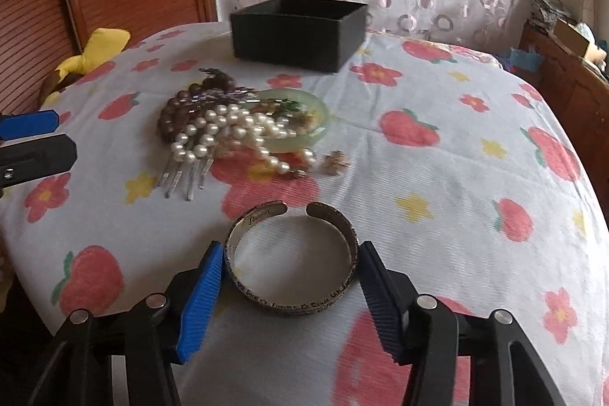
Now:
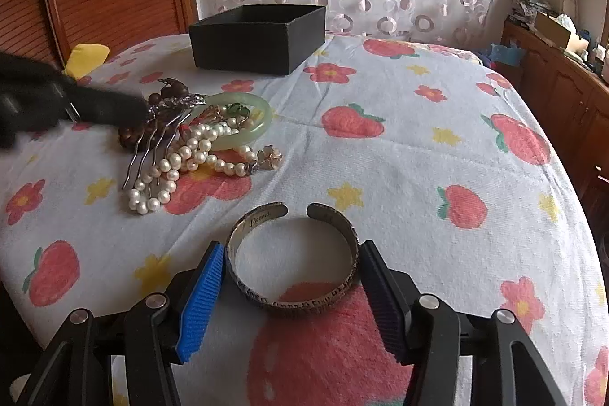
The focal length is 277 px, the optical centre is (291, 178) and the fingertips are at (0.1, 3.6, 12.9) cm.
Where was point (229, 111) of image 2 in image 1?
[283, 109]
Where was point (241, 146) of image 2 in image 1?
[301, 149]
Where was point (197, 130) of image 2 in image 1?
[248, 126]
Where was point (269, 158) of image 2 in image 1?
[335, 164]
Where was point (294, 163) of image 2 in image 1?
[360, 169]
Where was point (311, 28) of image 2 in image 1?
[357, 26]
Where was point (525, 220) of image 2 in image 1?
[562, 234]
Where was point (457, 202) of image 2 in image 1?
[509, 215]
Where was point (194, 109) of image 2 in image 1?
[244, 104]
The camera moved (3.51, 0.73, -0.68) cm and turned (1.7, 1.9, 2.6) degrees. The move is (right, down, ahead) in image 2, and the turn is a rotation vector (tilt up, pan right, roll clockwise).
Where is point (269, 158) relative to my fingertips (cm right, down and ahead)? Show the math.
Same point in image 1: (335, 164)
Lens distortion: small
Corrected for the turn = (335, 164) rotated by (-1.7, -1.9, -2.6) degrees = (325, 171)
Parallax in x = 325 − 269 = 56 px
Pixels from centre = 325 − 291 = 34 px
Depth = (focal length × move right − pixels from centre × move ahead) ÷ parallax = (277 × 3.51 − 34 × (-0.68)) ÷ 56 = (972.27 − (-23.12)) ÷ 56 = 995.39 ÷ 56 = 17.8 cm
Right of the camera = (x − centre x) × depth ÷ focal length = (269 − 291) × 17.8 ÷ 277 = -1.4 cm
Down from the camera = (y − centre y) × depth ÷ focal length = (158 − 178) × 17.8 ÷ 277 = -1.3 cm
From the fingertips = (right, down, depth) − fingertips = (-1.4, -1.3, 17.8) − (0.1, 3.6, 12.9) = (-1.5, -4.9, 4.9) cm
If I closed now, would that point be between the fingertips? no
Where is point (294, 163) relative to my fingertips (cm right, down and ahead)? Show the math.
Same point in image 1: (360, 169)
Lens distortion: small
Corrected for the turn = (360, 169) rotated by (-1.7, -1.9, -2.6) degrees = (350, 174)
Parallax in x = 350 − 294 = 56 px
Pixels from centre = 350 − 291 = 59 px
Depth = (focal length × move right − pixels from centre × move ahead) ÷ parallax = (277 × 3.51 − 59 × (-0.68)) ÷ 56 = (972.27 − (-40.12)) ÷ 56 = 1012.39 ÷ 56 = 18.1 cm
Right of the camera = (x − centre x) × depth ÷ focal length = (294 − 291) × 18.1 ÷ 277 = 0.2 cm
Down from the camera = (y − centre y) × depth ÷ focal length = (163 − 178) × 18.1 ÷ 277 = -1.0 cm
From the fingertips = (right, down, depth) − fingertips = (0.2, -1.0, 18.1) − (0.1, 3.6, 12.9) = (0.1, -4.6, 5.2) cm
If I closed now, would that point be between the fingertips? no
